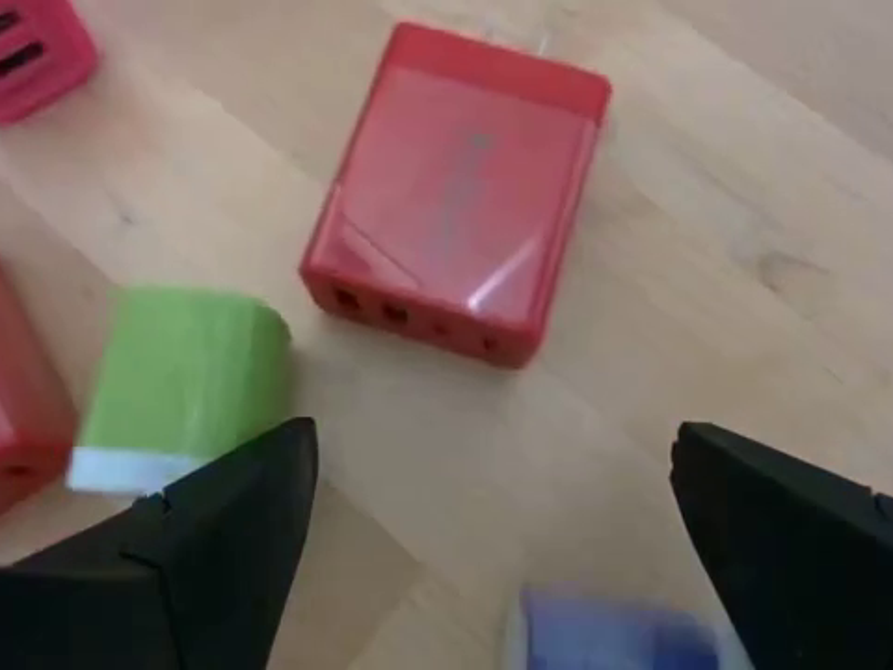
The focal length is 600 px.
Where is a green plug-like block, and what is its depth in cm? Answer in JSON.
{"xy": [192, 389], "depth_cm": 9.5}
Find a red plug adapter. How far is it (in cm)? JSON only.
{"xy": [432, 261], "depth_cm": 10.3}
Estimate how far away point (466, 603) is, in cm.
11.3
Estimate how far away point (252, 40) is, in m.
0.144
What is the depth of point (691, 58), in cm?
14.5
